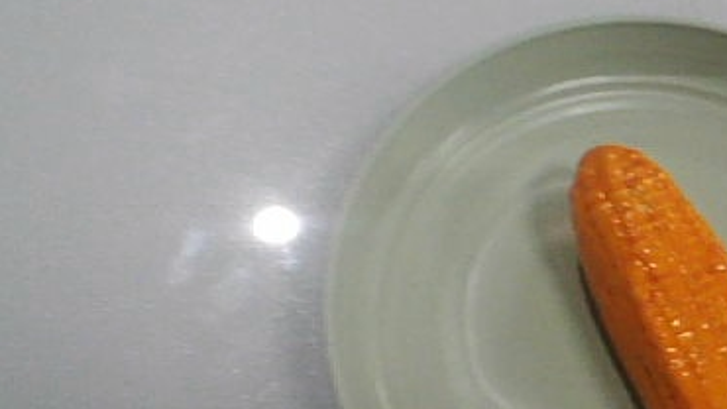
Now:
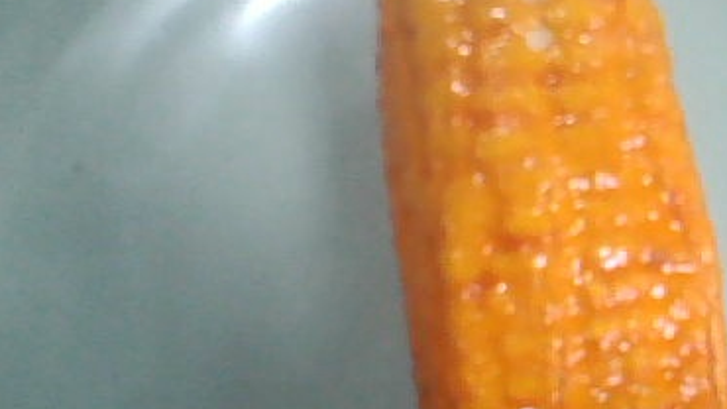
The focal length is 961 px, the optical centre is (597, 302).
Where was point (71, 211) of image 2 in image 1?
[472, 268]
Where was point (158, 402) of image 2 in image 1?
[510, 349]
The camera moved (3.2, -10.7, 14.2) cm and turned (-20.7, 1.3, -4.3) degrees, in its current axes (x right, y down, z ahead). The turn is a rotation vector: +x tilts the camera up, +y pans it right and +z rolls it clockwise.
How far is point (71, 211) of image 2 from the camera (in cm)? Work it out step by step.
Match in image 1: (472, 268)
Lens distortion: small
Without the rotation = (472, 268) rotated by (20.7, -1.3, 4.3) degrees = (455, -112)
Shift in x = 455 - 71 = 384 px
Pixels from centre = 455 - 597 = -142 px
Depth = (focal length * move right - pixels from centre * move ahead) / shift = (961 * 3.2 - (-142) * 14.2) / 384 = (3075.2 - (-2016.4)) / 384 = 5091.6 / 384 = 13.3 cm
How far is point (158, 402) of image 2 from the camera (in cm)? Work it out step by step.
Match in image 1: (510, 349)
Lens distortion: small
Without the rotation = (510, 349) rotated by (20.7, -1.3, 4.3) degrees = (493, -17)
Shift in y = -17 - 402 = -419 px
Pixels from centre = -17 - 302 = -319 px
Depth = (focal length * move down - pixels from centre * move ahead) / shift = (961 * (-10.7) - (-319) * 14.2) / (-419) = (-10282.7 - (-4529.8)) / (-419) = -5752.9 / (-419) = 13.7 cm
